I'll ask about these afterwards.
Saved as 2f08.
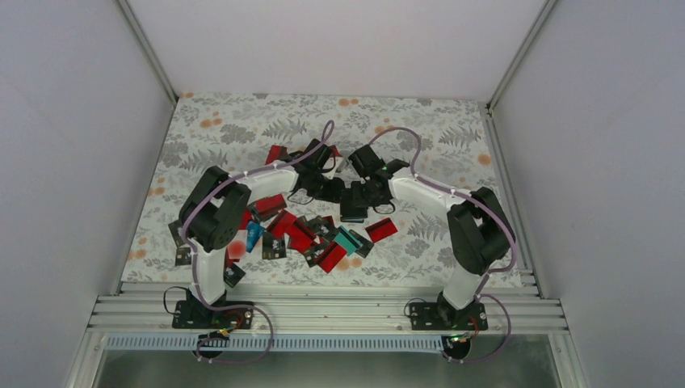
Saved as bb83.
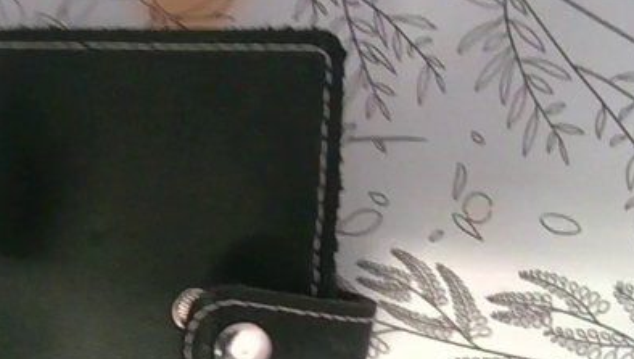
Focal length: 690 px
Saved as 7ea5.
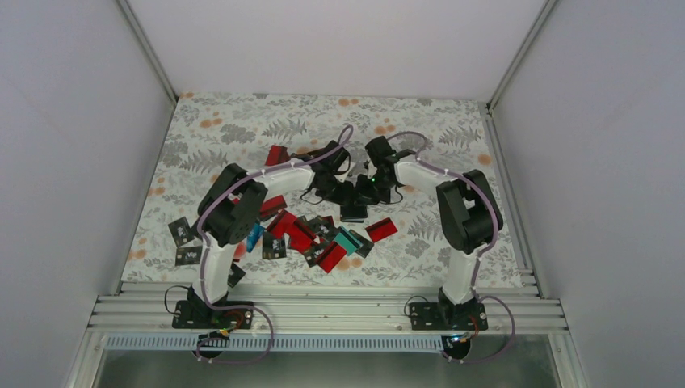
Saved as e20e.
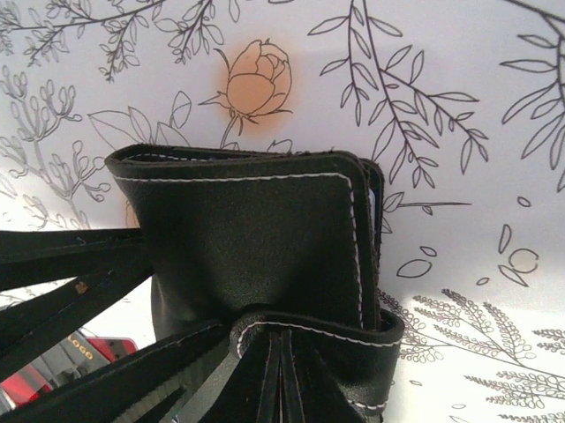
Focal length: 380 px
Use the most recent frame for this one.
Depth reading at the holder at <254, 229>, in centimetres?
8.8 cm
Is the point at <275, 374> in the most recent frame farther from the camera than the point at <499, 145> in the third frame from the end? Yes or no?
No
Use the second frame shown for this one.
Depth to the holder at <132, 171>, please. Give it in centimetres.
12.5 cm
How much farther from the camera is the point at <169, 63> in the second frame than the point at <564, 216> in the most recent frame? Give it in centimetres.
4.6 cm
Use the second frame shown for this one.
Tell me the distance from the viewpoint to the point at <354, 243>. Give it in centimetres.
14.6 cm
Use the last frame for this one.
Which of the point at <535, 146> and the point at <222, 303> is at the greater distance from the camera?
The point at <222, 303>
